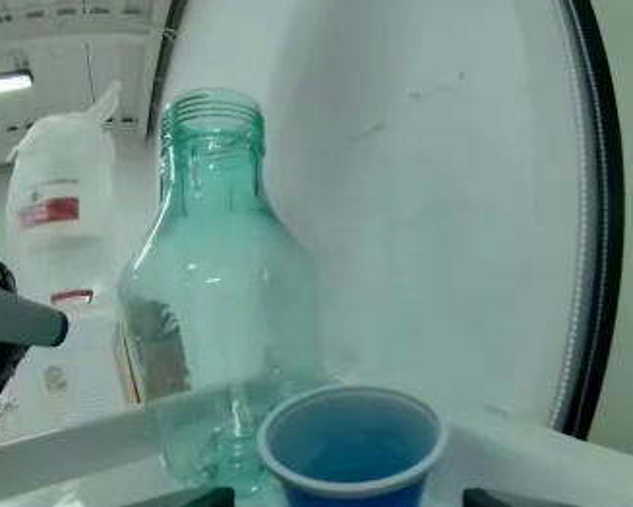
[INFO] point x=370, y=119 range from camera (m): 0.235
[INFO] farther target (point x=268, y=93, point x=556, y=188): point x=268, y=93
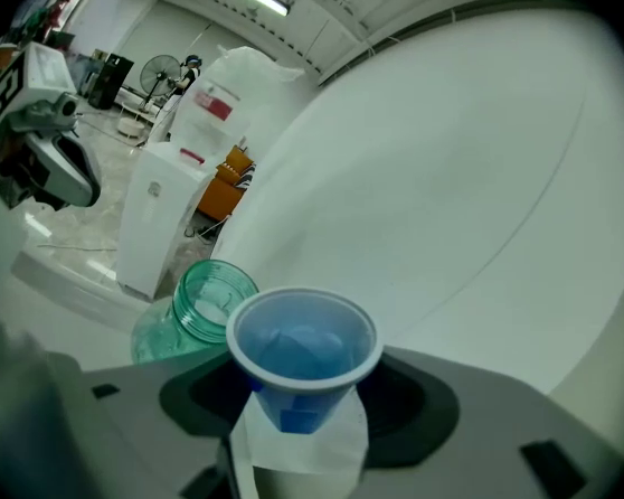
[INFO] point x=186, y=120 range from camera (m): 0.458
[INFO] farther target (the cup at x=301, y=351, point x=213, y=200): point x=213, y=200
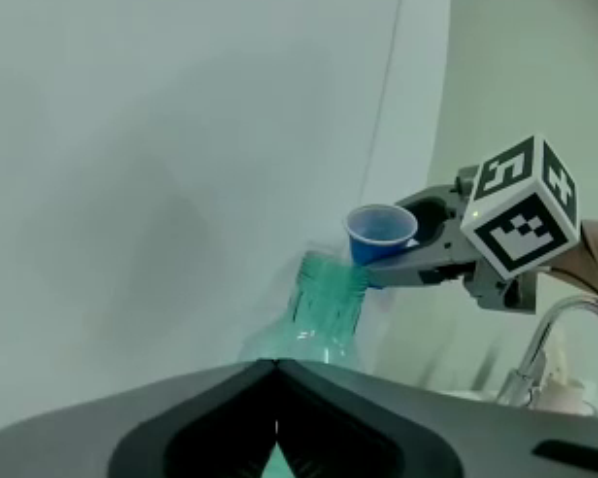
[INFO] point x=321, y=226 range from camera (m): 0.379
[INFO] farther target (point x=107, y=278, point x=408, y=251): point x=107, y=278
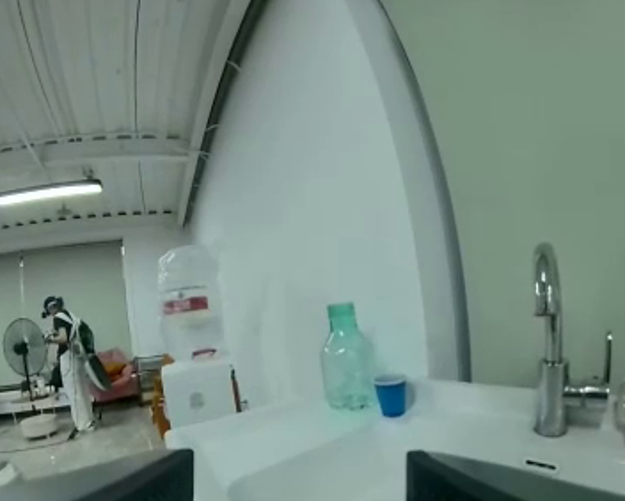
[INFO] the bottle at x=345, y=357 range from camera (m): 0.548
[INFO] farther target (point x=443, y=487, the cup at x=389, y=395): cup at x=389, y=395
